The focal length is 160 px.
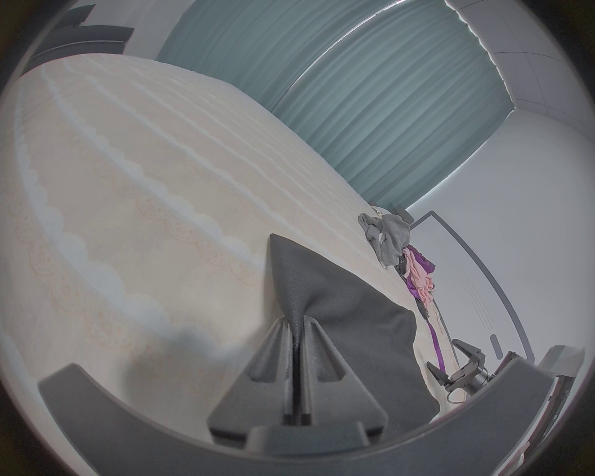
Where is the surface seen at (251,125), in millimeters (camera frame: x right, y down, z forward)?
(-126, -311, 380)

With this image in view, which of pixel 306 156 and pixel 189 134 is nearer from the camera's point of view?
pixel 189 134

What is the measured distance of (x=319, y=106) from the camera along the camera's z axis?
1.147 meters

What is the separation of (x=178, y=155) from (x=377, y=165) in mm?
1684

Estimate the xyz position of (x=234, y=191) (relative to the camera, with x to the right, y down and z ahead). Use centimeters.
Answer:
(-7.0, -5.2, 16.9)

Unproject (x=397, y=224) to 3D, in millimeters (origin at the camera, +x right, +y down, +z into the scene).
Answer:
(328, -46, 474)

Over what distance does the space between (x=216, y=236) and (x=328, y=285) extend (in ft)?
0.359

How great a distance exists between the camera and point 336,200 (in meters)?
0.477

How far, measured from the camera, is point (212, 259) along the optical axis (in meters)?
0.107

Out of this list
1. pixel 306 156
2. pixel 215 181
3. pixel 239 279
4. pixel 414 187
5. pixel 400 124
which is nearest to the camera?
pixel 239 279

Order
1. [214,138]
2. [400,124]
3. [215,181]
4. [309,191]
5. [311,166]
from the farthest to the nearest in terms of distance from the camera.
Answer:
[400,124]
[311,166]
[309,191]
[214,138]
[215,181]

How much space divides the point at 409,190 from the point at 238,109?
178.5 cm

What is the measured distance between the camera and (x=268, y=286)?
0.129m

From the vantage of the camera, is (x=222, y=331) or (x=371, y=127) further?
(x=371, y=127)

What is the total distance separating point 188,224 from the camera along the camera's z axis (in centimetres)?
10.9

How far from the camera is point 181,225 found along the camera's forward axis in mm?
104

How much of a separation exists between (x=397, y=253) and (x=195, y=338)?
472 mm

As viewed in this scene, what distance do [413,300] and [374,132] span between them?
1417 mm

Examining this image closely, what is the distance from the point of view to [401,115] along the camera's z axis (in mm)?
1064

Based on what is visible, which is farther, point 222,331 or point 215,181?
point 215,181

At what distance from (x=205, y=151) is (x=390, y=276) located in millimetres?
513

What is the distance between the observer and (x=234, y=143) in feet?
0.793

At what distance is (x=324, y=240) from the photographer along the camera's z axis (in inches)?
9.99
